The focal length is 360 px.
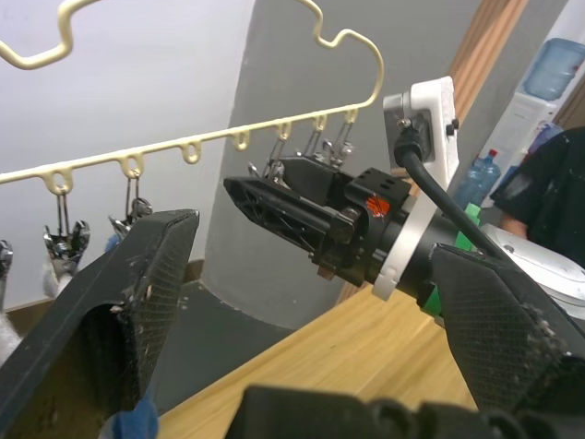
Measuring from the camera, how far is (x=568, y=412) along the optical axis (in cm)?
6.5

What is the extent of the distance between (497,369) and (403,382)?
44.6cm

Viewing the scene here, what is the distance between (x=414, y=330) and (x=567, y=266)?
0.407 meters

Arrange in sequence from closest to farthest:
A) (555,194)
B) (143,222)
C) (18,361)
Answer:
(18,361)
(143,222)
(555,194)

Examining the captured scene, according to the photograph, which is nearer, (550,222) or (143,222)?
(143,222)

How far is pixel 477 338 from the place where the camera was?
8.4 centimetres

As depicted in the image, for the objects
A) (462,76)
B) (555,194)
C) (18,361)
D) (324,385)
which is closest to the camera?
(18,361)

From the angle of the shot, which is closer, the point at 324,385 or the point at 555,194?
the point at 324,385

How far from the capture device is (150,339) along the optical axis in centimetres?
7.2

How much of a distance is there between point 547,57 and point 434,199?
115.2 cm

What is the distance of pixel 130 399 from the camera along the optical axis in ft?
0.234

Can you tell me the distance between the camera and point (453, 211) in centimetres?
14.7

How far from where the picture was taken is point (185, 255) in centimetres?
9.4

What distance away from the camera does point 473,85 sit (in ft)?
2.084

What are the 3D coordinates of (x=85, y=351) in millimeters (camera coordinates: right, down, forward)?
(-36, 23, 62)

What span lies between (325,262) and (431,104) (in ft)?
0.305

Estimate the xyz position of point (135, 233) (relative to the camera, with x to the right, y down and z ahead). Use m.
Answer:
(-0.034, 0.003, 0.077)

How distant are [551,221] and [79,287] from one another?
1.078m

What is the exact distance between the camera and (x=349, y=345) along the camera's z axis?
51.1cm

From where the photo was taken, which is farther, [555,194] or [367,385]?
[555,194]

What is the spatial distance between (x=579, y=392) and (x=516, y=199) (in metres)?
1.010

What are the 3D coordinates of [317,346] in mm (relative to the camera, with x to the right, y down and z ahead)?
(34, 176, 503)

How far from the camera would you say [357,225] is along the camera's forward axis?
184 millimetres
